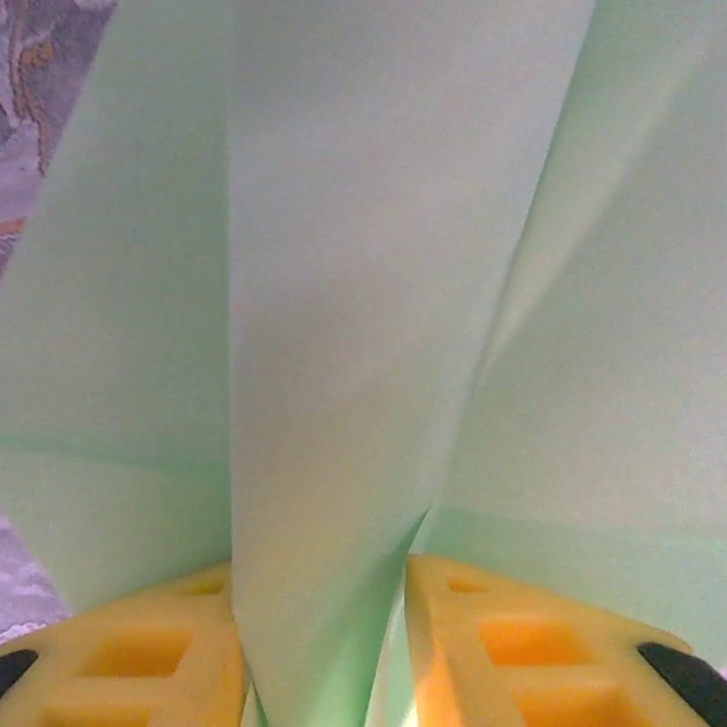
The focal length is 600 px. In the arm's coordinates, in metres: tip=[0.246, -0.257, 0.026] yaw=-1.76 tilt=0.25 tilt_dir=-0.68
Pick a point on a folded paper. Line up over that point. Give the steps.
Folded paper: pixel (347, 273)
Going straight down, the gripper lands at: (332, 588)
Error right in the image ≈ 0.003 m
Error up in the image ≈ 0.048 m
Image right, in the arm's axes = (cos(yaw), sin(yaw)) = (cos(-1.76), sin(-1.76)) = (-0.188, -0.982)
Image up, in the arm's axes = (-sin(yaw), cos(yaw)) = (0.982, -0.188)
Move = error right · image right + error up · image up = 0.003 · (-0.188, -0.982) + 0.048 · (0.982, -0.188) = (0.047, -0.012) m
Target = tip + move = (0.246, -0.257) + (0.047, -0.012) = (0.293, -0.269) m
Length of the move = √(0.047² + (-0.012)²) = 0.049 m
Lined up before the move (within 0.02 m)? 0.049 ≥ 0.02, so no
